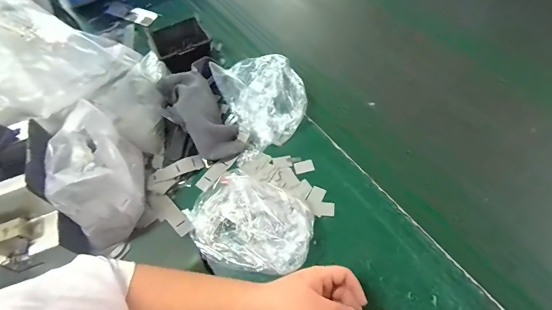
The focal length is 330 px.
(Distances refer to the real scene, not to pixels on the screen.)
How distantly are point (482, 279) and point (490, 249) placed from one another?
103 millimetres

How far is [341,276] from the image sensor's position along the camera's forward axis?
0.423 meters

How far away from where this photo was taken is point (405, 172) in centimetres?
132.8

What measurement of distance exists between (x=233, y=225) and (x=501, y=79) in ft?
3.385

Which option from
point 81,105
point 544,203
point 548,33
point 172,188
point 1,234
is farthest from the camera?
point 544,203

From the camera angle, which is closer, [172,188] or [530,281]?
[172,188]

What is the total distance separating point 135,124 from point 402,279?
1.617 ft

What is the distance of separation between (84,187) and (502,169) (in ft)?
4.008

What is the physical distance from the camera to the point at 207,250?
0.491 m

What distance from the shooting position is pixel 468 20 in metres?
1.084

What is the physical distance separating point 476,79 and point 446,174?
350 millimetres

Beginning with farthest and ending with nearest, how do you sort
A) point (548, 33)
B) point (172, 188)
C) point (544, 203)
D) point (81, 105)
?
point (544, 203) > point (548, 33) > point (172, 188) > point (81, 105)

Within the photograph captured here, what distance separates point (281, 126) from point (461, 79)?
891 mm

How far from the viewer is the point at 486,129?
114.2 cm

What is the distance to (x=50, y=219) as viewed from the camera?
46.3 centimetres

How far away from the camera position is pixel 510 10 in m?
0.985

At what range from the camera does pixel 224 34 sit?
0.974m

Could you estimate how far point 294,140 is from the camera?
61.6 cm

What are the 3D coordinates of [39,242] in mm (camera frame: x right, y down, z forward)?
(-318, 118, 448)

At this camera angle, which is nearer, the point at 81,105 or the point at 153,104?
the point at 81,105

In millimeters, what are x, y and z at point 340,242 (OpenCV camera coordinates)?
(96, 130, 497)

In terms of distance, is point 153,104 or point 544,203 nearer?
point 153,104

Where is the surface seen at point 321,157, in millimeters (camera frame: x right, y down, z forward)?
(81, 5, 587)
